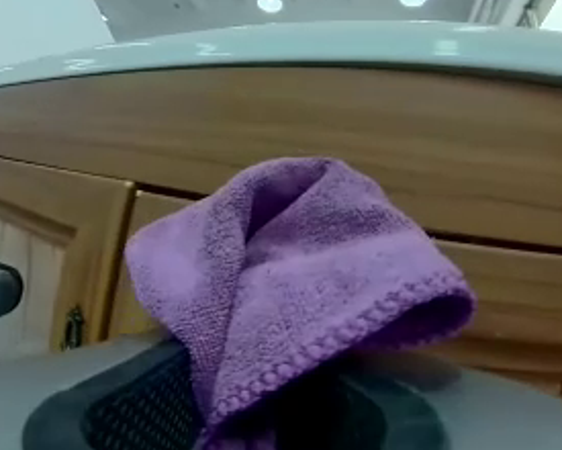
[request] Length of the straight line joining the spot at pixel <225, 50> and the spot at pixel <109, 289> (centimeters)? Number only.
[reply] 14.8
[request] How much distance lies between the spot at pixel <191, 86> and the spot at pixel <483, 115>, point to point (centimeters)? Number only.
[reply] 14.5
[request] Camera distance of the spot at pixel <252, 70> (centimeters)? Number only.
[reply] 14.5
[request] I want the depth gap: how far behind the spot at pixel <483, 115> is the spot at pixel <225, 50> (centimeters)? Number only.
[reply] 3.2
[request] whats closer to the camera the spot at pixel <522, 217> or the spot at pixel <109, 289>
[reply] spot at pixel <522, 217>
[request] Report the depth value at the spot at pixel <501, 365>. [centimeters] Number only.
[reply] 11.2
